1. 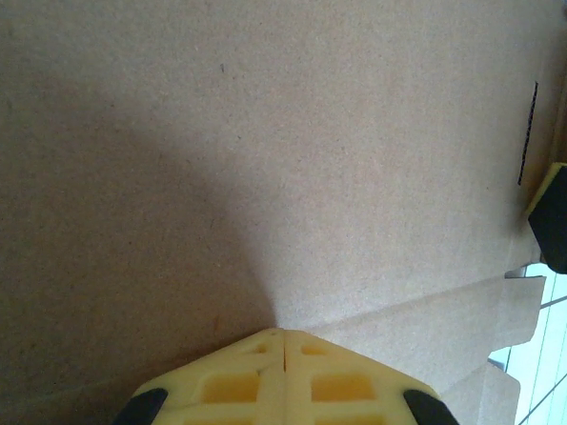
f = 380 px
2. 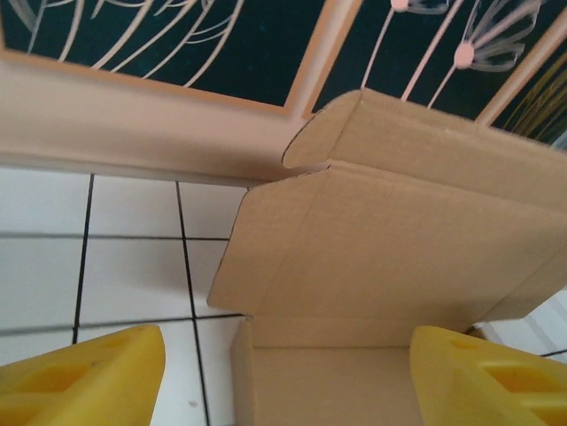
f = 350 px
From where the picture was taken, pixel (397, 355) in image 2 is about 15 in away.
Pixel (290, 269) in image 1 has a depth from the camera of 4 in.
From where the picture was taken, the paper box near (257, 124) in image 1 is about 3 in away.
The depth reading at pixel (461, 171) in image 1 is 6 in.
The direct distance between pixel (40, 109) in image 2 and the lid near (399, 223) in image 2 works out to 16 in.
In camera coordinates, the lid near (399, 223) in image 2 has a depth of 10 in.
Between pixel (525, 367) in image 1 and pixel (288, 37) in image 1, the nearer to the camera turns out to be pixel (288, 37) in image 1.
